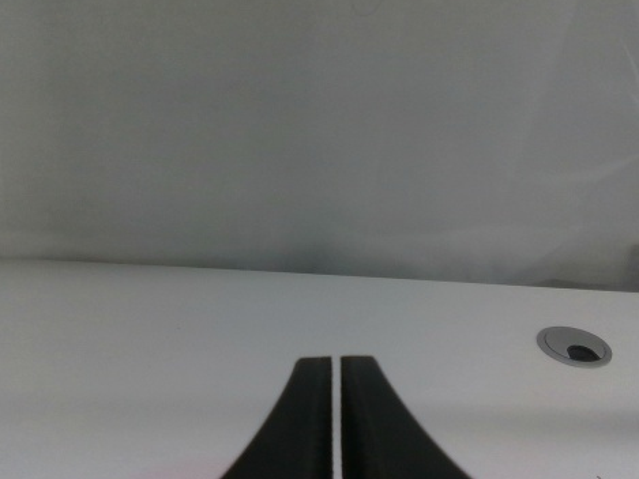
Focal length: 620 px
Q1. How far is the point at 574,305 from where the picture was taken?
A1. 56.9 cm

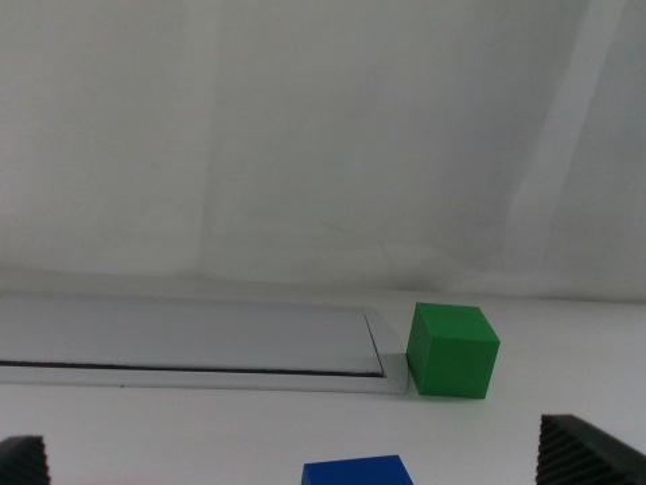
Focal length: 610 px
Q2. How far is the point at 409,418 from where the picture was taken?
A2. 41.2 cm

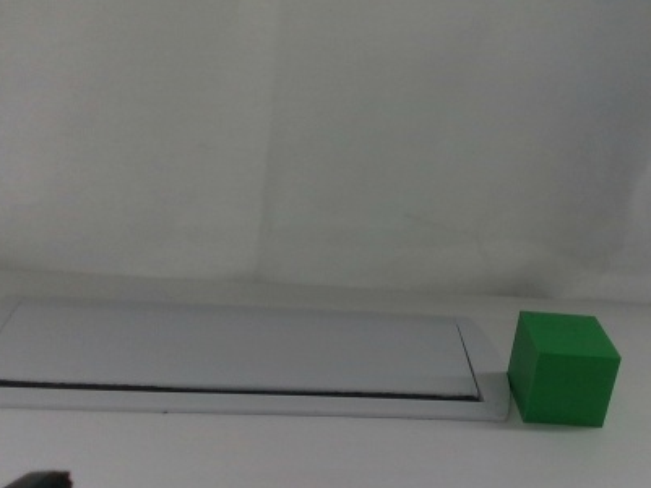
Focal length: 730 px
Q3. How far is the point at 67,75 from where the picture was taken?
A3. 51.5 cm

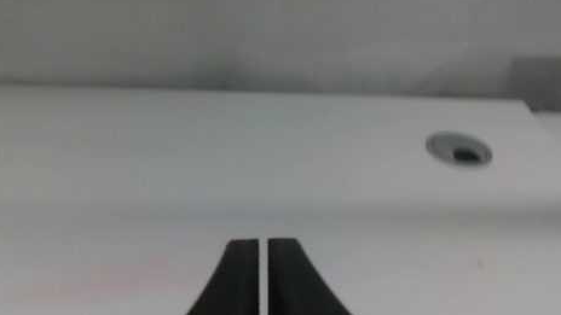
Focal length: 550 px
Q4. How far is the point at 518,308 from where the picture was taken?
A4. 35.4 cm

